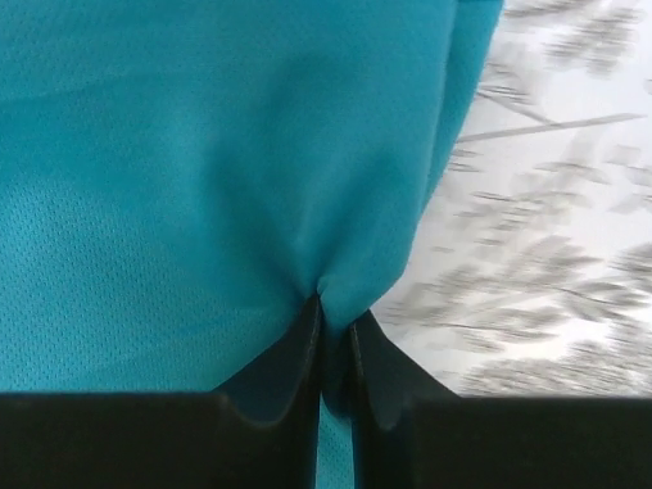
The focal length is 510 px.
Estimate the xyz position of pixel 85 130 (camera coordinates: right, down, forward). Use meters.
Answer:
(-0.057, -0.027, 0.120)

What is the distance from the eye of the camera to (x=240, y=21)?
0.377 ft

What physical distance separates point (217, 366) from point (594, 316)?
0.400 ft

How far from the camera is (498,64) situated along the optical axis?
0.133m

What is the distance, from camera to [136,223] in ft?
0.413

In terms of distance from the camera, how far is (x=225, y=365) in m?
0.140

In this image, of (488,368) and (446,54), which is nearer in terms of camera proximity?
(446,54)

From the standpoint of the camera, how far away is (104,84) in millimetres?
118

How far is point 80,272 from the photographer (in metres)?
0.128

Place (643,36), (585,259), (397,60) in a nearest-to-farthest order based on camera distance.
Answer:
(397,60) < (643,36) < (585,259)

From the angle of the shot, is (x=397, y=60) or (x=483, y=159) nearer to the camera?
(x=397, y=60)

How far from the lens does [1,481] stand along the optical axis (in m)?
0.031

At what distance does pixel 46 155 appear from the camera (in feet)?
0.397

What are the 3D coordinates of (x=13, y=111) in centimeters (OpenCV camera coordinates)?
(-7.3, -3.1, 11.8)

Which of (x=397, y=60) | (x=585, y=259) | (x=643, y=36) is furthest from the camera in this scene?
(x=585, y=259)

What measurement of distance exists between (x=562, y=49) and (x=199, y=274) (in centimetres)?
11.3

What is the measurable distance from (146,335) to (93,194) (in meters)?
0.040

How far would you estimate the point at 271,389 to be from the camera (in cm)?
8.1

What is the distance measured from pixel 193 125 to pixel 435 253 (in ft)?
0.260

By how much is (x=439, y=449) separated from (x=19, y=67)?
0.126m

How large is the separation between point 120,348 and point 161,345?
0.035ft

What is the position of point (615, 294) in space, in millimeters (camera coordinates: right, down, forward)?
(95, 16, 161)

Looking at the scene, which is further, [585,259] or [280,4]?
[585,259]
